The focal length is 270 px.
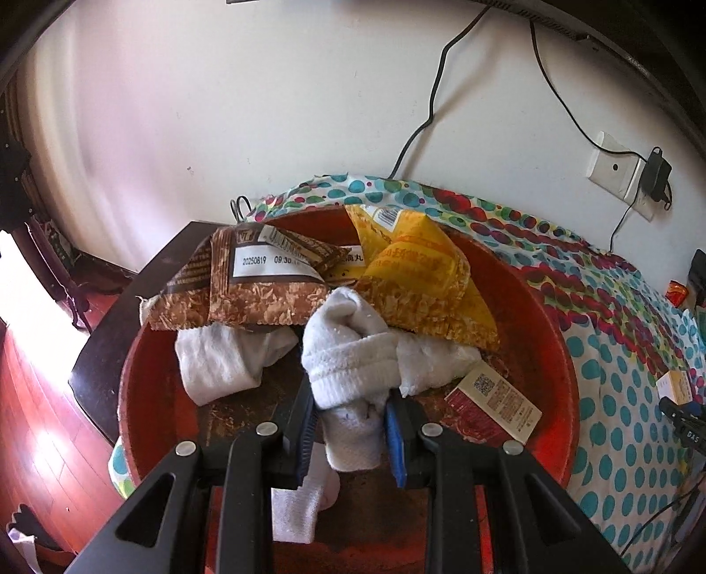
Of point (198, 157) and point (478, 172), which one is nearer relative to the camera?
point (478, 172)

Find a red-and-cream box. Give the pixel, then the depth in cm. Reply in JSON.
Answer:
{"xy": [493, 405], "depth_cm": 14.2}

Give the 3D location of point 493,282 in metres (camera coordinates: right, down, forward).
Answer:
(0.134, -0.020, 0.225)

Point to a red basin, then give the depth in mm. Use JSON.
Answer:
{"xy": [547, 335], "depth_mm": 173}

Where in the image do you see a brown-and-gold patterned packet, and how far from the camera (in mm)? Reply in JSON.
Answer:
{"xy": [247, 287], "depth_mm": 123}

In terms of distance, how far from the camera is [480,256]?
0.229 meters

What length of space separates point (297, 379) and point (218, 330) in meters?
0.064

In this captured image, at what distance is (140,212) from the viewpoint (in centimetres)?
63.2

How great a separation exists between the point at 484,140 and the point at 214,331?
1.281 feet

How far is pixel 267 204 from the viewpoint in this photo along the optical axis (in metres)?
0.395

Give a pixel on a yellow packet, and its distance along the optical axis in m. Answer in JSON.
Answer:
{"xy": [423, 274], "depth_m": 0.148}

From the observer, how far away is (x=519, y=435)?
12.8cm

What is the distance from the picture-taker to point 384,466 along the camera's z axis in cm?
14.5

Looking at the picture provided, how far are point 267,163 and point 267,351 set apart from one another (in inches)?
15.58

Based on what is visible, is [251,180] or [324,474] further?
[251,180]

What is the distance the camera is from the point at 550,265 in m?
0.282

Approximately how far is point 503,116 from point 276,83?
33.8 centimetres

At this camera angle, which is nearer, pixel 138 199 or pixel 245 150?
pixel 245 150

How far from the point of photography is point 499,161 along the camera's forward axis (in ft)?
0.993

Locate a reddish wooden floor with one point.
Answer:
(39, 397)

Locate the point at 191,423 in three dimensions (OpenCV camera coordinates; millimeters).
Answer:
(-110, 83, 153)

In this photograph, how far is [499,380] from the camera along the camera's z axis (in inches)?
6.02
